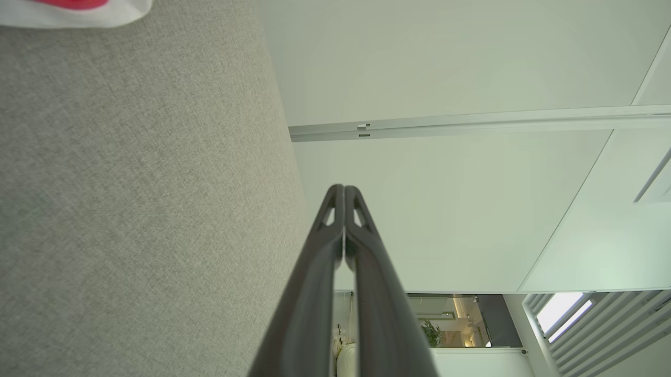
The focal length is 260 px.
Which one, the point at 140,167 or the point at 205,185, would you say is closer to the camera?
the point at 140,167

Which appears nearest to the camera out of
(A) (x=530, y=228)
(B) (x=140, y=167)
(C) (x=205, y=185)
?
(B) (x=140, y=167)

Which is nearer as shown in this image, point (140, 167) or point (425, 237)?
point (140, 167)

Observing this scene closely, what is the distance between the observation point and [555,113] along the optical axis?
26.38 inches

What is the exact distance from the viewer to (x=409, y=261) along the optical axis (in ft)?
3.765

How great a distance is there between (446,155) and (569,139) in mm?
347

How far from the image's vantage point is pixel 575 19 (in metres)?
0.524

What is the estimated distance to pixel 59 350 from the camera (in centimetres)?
10.3

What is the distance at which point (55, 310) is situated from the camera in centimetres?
10.2

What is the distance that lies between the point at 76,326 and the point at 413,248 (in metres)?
1.100

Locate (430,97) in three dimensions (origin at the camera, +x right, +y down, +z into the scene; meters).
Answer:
(0.250, -0.218, 0.663)

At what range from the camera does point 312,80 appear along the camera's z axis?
66.3 centimetres

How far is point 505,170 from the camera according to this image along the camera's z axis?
2.632ft

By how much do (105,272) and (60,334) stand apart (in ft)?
0.098

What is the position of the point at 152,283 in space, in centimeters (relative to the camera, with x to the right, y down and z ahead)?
(-10.9, 6.1, 14.8)

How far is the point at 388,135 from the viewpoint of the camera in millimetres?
758

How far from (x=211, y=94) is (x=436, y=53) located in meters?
0.570

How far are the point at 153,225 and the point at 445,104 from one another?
0.699 m

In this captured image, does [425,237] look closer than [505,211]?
No

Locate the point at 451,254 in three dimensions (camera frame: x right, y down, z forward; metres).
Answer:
(0.505, 0.320, 1.096)

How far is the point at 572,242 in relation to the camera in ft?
3.321

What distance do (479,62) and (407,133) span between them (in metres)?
0.247

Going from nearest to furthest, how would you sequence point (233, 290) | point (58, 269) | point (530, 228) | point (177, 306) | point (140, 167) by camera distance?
point (58, 269), point (140, 167), point (177, 306), point (233, 290), point (530, 228)
